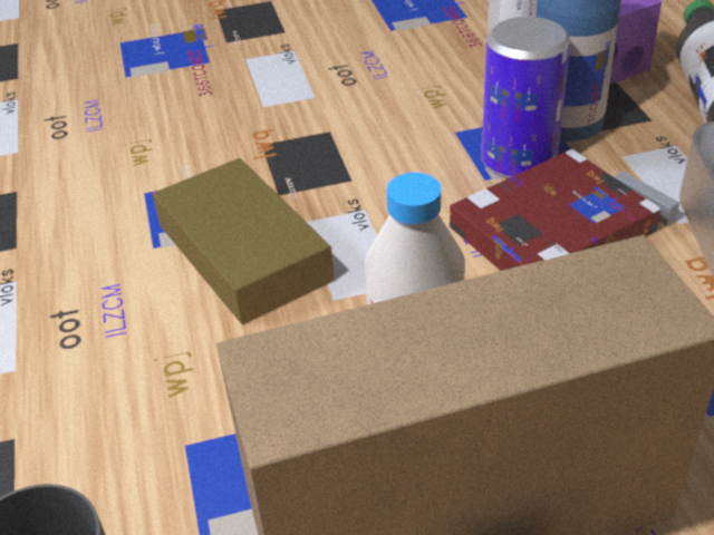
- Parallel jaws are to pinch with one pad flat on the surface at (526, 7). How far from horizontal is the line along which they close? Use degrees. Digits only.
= 0
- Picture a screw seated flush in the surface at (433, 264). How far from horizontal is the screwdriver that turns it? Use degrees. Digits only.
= 25
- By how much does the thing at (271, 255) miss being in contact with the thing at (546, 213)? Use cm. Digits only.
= 11
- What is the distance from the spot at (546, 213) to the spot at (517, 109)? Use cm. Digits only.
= 9
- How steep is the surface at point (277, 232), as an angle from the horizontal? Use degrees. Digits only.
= 0
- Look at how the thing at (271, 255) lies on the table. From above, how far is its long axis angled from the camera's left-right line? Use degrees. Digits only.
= 56
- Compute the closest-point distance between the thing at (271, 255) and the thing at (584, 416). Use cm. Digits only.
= 16
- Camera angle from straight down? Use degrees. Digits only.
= 48
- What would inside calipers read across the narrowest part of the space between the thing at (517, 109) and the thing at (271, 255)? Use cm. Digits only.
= 18
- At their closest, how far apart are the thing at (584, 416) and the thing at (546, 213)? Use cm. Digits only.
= 12
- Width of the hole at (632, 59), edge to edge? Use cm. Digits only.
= 3
